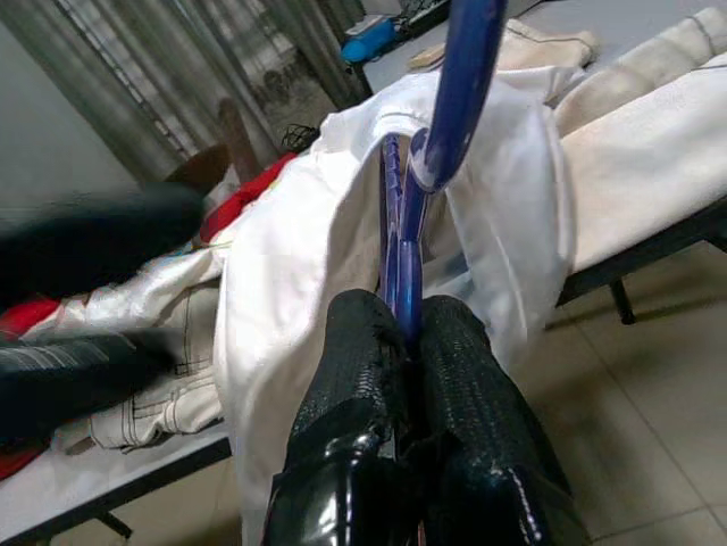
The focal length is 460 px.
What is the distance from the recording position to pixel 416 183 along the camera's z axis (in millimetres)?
80

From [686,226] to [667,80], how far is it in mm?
111

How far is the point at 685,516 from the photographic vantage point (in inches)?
29.07

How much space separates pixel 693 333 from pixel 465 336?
105.4 cm

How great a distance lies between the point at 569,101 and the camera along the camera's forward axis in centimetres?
29.8

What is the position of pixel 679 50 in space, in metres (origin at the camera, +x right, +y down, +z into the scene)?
(0.193, -0.135, 0.280)

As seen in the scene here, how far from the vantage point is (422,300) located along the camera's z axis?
9.2 centimetres

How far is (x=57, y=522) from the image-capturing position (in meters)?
0.313

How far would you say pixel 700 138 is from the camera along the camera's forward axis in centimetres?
22.2

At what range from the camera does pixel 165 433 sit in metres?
0.319

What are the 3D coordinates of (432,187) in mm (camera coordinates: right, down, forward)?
(11, -13, 72)

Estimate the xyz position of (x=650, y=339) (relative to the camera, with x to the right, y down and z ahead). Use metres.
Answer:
(0.595, 0.141, 0.952)

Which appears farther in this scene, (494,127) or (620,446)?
(620,446)

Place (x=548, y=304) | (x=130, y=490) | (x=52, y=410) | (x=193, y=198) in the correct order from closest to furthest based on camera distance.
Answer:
(x=52, y=410)
(x=193, y=198)
(x=548, y=304)
(x=130, y=490)

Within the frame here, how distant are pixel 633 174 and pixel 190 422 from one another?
11.86 inches

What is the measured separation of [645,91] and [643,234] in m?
0.113

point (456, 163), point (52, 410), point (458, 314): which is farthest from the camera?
point (52, 410)

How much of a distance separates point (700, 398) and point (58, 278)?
3.299ft

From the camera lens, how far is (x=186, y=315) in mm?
343

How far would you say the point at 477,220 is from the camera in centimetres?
20.5

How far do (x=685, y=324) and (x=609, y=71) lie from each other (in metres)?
0.846

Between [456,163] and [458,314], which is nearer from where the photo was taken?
[456,163]

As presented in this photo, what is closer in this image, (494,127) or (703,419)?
(494,127)
